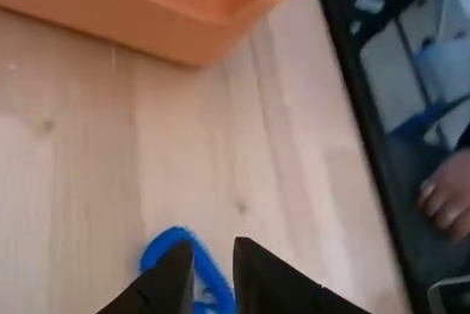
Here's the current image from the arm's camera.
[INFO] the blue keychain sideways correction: right 0.3 in
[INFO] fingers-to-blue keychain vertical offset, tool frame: down 2.6 in
